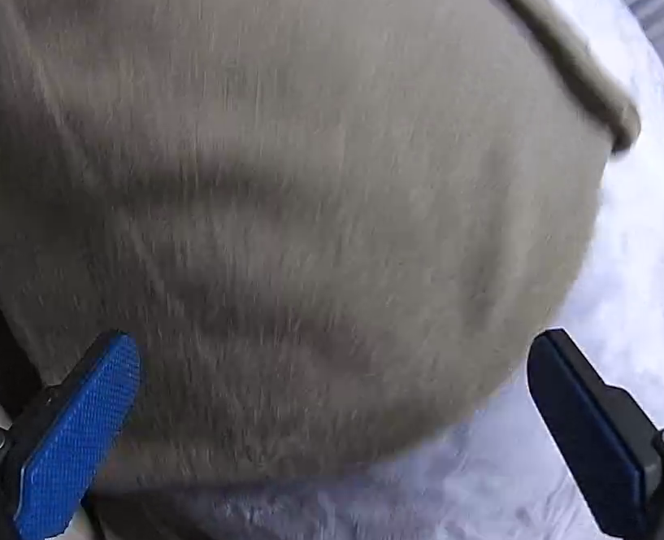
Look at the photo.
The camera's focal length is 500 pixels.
Query: what is distance of pixel (262,537) to the camera
Give it in meters.
Result: 0.137
Query: How far away from the viewer does pixel (180,350) sit? Give it in meters.
Result: 0.122
Query: Can you tell how far pixel (41,336) is from the camera? Give it in meters.
Result: 0.127
Query: how far away is pixel (402,263) from the camera in this shot
Give it in meters.
Result: 0.132
Query: As seen in the photo, which lies farther from the camera: pixel (21,130) or pixel (517,185)?
Result: pixel (517,185)
